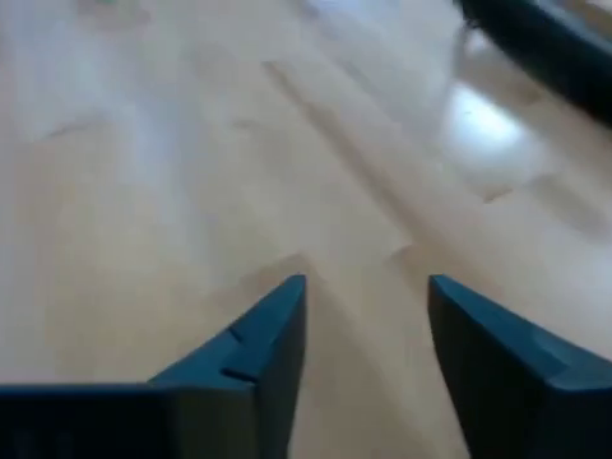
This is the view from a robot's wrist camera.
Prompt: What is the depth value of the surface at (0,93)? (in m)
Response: 0.244 metres

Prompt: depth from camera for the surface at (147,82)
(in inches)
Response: 9.8 inches

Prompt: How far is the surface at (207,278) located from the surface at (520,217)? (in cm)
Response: 14.0 centimetres

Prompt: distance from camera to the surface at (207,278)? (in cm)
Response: 16.8 centimetres

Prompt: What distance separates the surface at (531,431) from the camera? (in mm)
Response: 61 millimetres

